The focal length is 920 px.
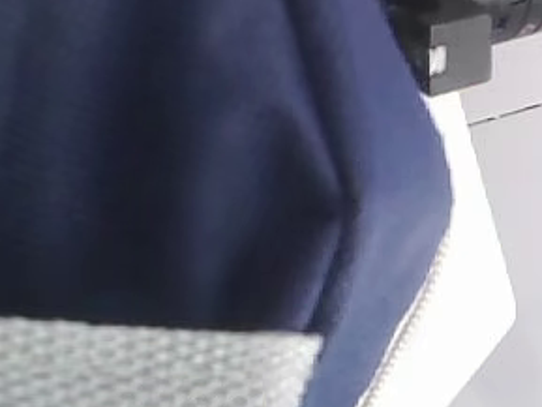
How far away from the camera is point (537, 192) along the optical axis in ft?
3.344

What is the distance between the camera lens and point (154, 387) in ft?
0.304

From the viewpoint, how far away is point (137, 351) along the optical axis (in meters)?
0.092

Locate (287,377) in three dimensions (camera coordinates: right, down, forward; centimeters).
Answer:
(0.2, 1.9, 9.8)

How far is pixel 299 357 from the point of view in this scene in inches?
3.88

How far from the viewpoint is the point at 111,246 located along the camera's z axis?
0.116 m

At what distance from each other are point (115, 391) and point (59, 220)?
0.030 m

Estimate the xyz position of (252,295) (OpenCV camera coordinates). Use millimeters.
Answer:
(-2, 11, 111)

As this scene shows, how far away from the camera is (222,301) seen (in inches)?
4.41

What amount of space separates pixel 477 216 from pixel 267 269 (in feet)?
2.809

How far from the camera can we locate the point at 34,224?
0.112 metres

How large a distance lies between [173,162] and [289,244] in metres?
0.018

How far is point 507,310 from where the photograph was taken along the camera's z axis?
37.68 inches

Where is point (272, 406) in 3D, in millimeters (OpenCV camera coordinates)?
(0, 22, 97)

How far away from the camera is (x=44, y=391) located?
0.088 metres
